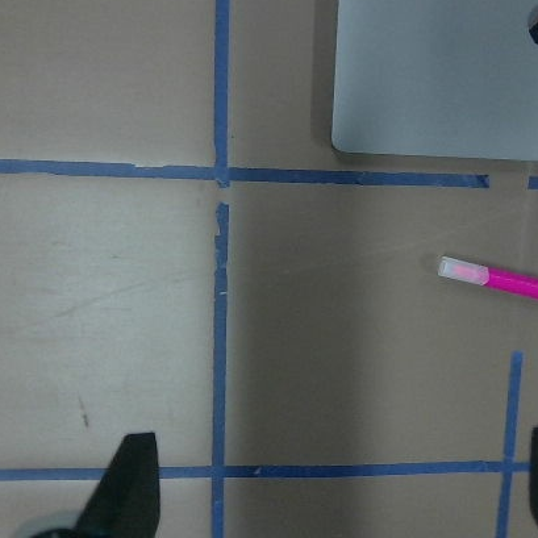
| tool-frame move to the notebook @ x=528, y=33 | Right: 0.16 metres; up: 0.17 metres; forward: 0.30 metres. |
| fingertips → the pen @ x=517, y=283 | 0.35 metres. |
